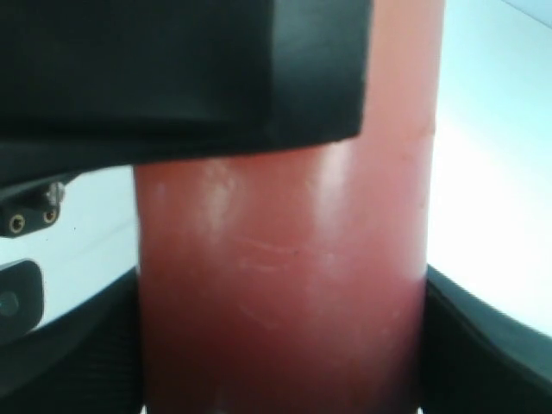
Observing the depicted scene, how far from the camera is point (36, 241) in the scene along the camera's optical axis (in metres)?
0.386

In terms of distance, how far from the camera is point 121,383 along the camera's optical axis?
8.4 cm

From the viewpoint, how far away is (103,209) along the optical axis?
0.392 m

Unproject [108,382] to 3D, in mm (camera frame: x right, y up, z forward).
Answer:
(-31, -36, 80)

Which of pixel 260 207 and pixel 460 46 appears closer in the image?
pixel 260 207

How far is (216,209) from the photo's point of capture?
0.241 feet

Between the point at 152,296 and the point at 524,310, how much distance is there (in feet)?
0.938

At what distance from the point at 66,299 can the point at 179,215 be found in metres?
0.331

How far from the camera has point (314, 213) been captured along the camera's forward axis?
0.238ft

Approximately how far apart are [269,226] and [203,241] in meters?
0.012

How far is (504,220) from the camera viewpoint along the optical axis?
1.060 feet

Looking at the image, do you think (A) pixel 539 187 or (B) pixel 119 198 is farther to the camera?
(B) pixel 119 198

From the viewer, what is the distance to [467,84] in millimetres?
394

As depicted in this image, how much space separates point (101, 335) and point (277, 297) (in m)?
0.034

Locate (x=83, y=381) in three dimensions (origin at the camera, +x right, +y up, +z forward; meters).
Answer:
(-0.033, -0.033, 0.073)

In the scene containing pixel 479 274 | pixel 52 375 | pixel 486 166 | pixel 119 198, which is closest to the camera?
pixel 52 375

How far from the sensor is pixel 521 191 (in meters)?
0.332

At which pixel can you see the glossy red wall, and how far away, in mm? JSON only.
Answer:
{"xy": [285, 293], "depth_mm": 74}
